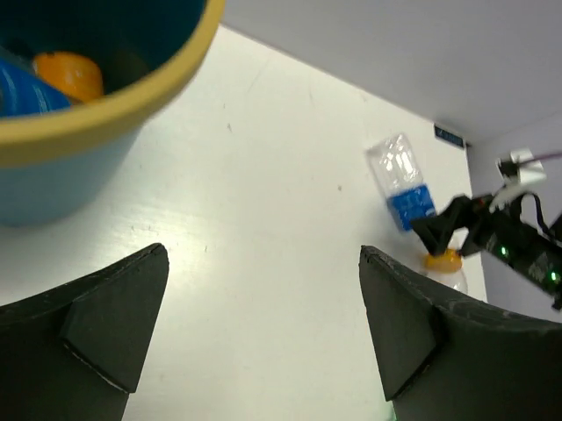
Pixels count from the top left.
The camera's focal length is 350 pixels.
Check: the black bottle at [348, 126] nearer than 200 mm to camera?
no black bottle in view
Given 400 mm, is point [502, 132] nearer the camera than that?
no
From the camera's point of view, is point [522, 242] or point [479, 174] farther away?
point [479, 174]
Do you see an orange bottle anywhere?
yes
